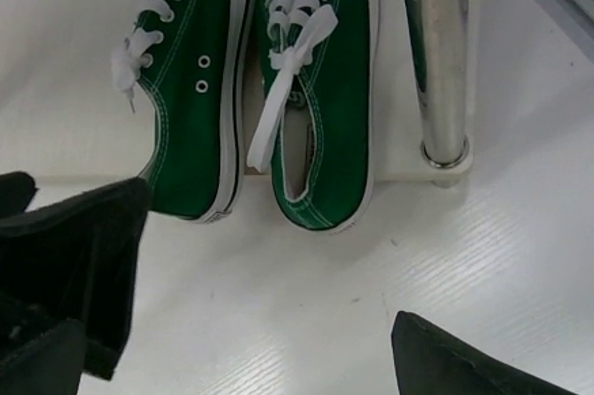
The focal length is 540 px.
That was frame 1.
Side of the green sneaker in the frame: left.
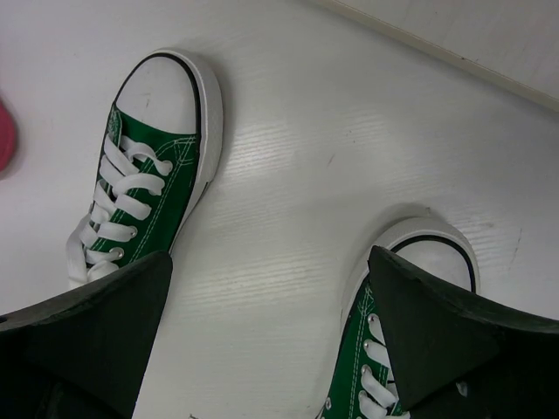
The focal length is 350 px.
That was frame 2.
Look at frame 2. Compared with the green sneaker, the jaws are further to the right in the image.
